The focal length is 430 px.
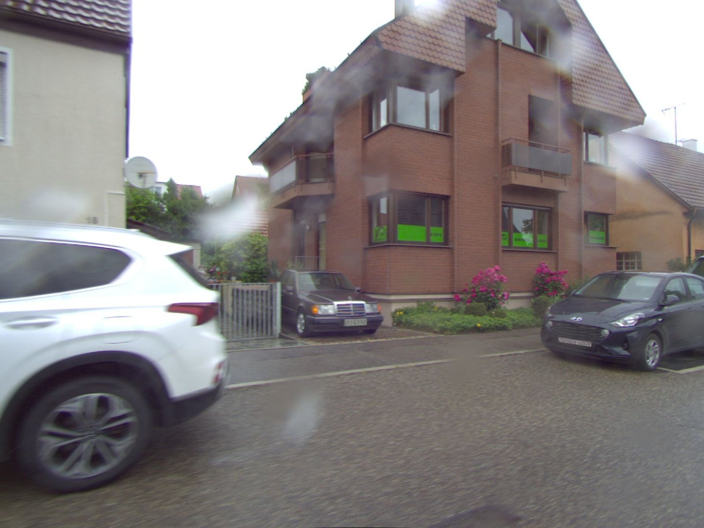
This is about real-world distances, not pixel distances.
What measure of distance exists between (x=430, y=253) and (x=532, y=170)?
5.73m

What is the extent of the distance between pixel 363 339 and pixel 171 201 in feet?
57.2

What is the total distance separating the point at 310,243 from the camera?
52.3 feet

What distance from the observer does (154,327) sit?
305cm

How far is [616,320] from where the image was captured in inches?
255

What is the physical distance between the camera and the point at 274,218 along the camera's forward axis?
1992 cm

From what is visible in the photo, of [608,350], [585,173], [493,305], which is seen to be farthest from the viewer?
[585,173]

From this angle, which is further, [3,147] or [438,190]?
[438,190]

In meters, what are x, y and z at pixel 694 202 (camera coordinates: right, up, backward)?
(14.07, 2.44, -17.41)

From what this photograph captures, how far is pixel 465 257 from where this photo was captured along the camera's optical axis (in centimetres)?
1233

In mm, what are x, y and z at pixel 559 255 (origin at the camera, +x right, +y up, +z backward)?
(6846, 277, -14152)

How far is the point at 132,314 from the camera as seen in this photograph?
3.02 m

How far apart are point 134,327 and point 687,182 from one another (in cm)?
2413

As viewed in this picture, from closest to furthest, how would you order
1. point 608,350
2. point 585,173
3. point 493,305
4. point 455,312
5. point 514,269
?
point 608,350 → point 455,312 → point 493,305 → point 514,269 → point 585,173

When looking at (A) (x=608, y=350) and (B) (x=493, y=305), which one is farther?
(B) (x=493, y=305)

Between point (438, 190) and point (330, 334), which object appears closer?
point (330, 334)

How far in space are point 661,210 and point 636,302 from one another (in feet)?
48.4

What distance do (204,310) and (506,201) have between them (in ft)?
38.3

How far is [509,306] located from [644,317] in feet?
20.2

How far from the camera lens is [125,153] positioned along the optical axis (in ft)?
27.9

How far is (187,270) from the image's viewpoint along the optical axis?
3321 mm

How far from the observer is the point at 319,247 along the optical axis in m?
15.8

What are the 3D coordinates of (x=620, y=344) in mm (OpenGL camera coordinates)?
(4017, -1157, -6373)
